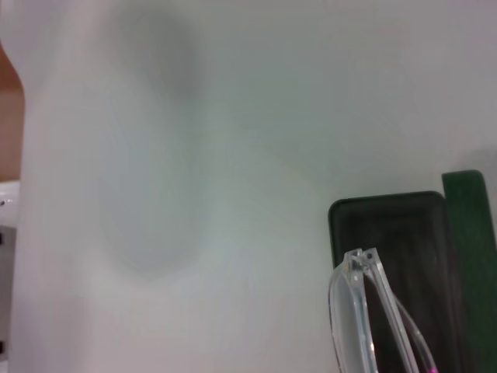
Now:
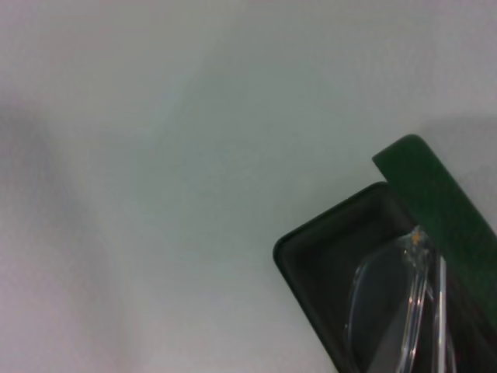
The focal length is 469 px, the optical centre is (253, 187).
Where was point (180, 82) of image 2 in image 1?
[316, 50]
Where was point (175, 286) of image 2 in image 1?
[250, 206]
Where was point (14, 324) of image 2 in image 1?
[123, 183]
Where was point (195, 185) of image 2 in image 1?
[295, 137]
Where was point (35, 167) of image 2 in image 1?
[178, 72]
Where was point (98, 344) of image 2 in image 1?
[179, 223]
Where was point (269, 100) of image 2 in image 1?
[380, 94]
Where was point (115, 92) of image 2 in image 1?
[261, 37]
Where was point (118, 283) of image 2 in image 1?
[210, 186]
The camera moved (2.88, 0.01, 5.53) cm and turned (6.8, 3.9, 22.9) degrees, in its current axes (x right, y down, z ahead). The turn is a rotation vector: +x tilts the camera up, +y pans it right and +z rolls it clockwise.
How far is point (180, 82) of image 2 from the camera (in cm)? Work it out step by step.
Same point in image 1: (316, 50)
Lens distortion: small
With the camera's turn undone = (316, 50) rotated by (-6.8, -3.9, -22.9) degrees = (238, 101)
Parallax in x = 238 − 180 = 58 px
Pixels from centre = 238 − 253 = -15 px
Depth = (focal length × move right − pixels from centre × move ahead) ÷ parallax = (469 × 2.88 − (-15) × 5.53) ÷ 58 = (1350.72 − (-82.95)) ÷ 58 = 1433.67 ÷ 58 = 24.7 cm
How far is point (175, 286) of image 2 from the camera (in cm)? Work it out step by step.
Same point in image 1: (250, 206)
Lens distortion: small
With the camera's turn undone = (250, 206) rotated by (-6.8, -3.9, -22.9) degrees = (237, 267)
Parallax in x = 237 − 175 = 62 px
Pixels from centre = 237 − 253 = -16 px
Depth = (focal length × move right − pixels from centre × move ahead) ÷ parallax = (469 × 2.88 − (-16) × 5.53) ÷ 62 = (1350.72 − (-88.48)) ÷ 62 = 1439.2 ÷ 62 = 23.2 cm
